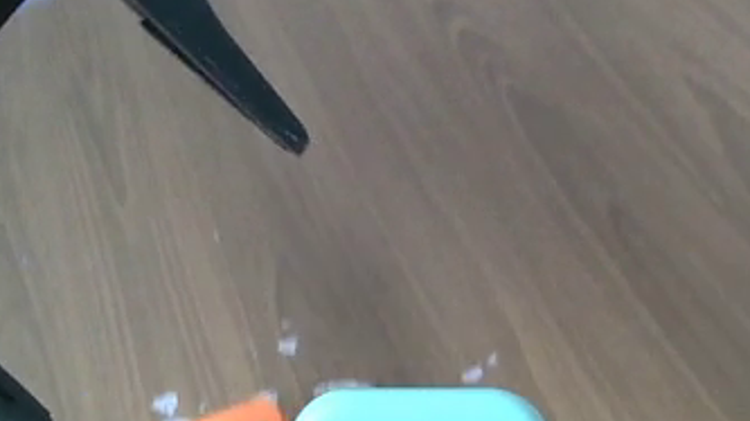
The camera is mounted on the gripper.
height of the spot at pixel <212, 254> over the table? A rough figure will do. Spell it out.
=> Zero millimetres
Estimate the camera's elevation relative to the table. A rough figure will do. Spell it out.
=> Three hundred six millimetres
